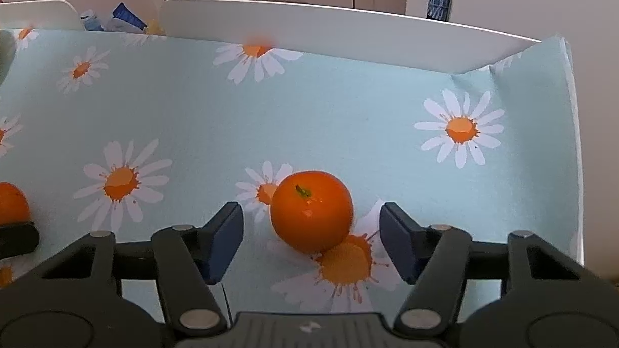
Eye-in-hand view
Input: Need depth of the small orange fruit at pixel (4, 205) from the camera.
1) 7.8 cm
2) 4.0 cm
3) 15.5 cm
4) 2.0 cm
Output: 3
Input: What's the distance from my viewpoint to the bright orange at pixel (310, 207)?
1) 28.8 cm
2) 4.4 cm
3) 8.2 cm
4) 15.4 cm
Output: 4
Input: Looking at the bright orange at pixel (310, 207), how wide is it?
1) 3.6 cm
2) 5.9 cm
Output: 1
